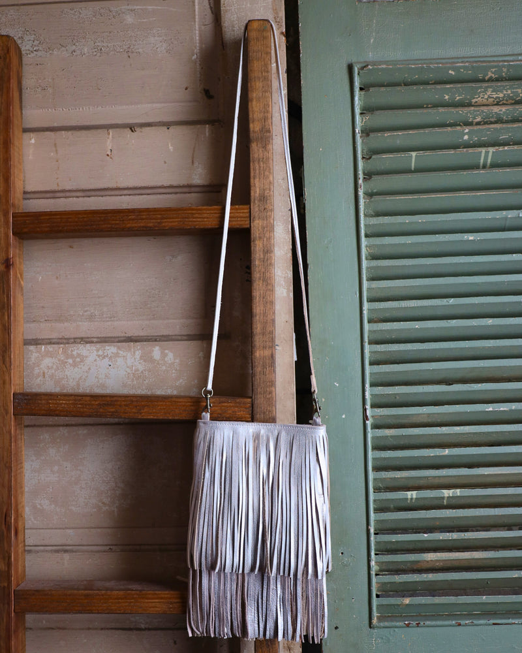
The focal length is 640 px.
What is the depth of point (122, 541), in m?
1.029
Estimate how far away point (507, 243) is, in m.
1.022
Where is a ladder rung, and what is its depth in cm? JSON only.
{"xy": [128, 406], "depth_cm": 96.5}
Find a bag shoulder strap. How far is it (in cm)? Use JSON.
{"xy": [228, 213], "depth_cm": 97.0}
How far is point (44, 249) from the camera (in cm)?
105.7
